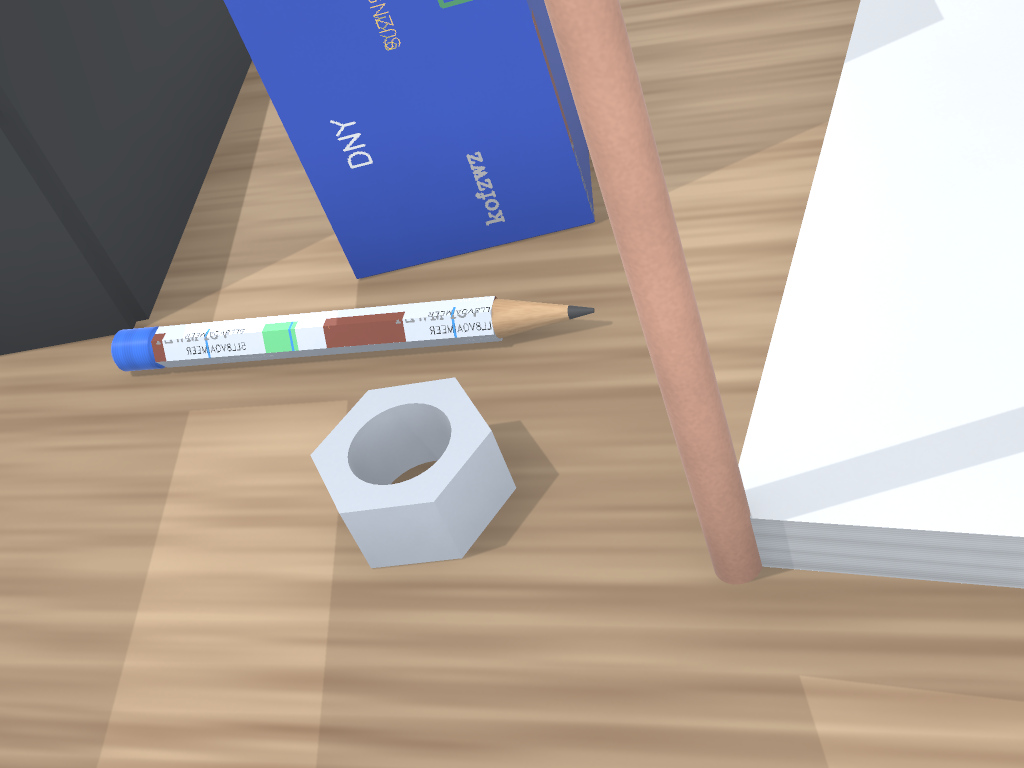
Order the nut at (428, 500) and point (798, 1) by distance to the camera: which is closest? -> The nut at (428, 500)
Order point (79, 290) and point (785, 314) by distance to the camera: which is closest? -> Point (785, 314)
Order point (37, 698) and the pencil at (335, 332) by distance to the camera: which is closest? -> Point (37, 698)
